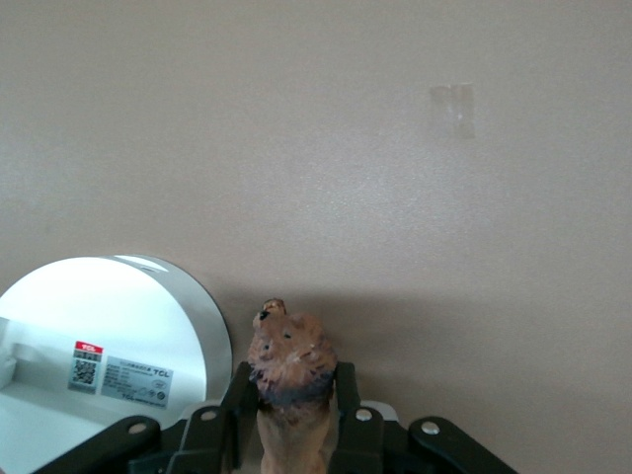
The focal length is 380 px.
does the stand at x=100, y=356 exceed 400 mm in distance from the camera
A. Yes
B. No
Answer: B
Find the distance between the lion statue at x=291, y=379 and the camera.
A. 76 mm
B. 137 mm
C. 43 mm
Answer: B
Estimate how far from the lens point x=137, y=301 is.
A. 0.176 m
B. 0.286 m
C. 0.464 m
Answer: A
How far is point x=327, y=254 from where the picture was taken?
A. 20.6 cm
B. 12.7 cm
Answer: A
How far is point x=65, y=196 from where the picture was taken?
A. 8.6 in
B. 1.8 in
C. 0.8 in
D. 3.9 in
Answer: A
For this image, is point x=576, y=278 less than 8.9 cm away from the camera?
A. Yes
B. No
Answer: B
